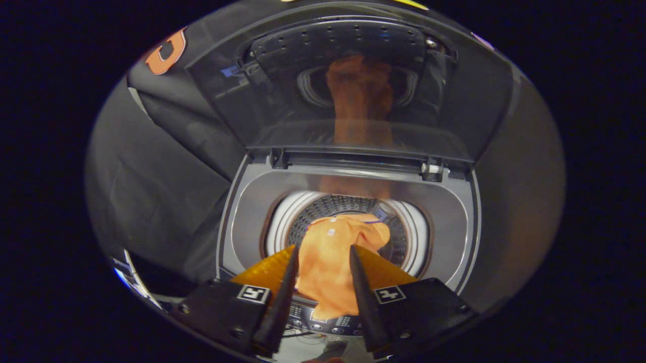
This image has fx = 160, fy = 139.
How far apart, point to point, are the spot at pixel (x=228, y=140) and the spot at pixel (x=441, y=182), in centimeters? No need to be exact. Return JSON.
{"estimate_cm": 91}

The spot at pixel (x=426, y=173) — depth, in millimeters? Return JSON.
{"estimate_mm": 185}

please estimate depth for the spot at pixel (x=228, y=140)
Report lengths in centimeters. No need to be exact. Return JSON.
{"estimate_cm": 72}

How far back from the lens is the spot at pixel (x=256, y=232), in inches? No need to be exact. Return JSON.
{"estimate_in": 10}

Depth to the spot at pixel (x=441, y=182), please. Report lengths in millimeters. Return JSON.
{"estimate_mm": 181}

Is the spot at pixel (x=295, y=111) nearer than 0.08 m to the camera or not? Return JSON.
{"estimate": false}

